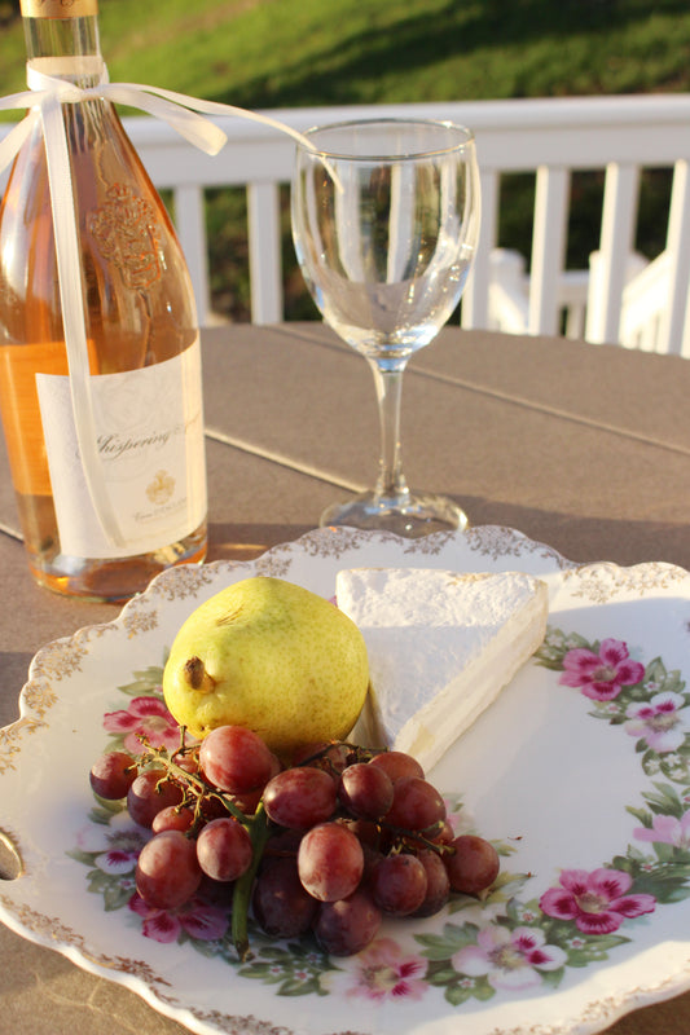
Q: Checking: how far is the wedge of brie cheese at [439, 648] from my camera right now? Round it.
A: approximately 0.64m
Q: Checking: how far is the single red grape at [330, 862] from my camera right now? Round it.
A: approximately 0.51m
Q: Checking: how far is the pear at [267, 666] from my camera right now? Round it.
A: approximately 0.60m
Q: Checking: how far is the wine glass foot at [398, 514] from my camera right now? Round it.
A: approximately 0.79m
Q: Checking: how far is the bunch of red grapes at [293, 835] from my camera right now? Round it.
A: approximately 0.54m
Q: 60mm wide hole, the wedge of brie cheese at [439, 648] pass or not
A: no
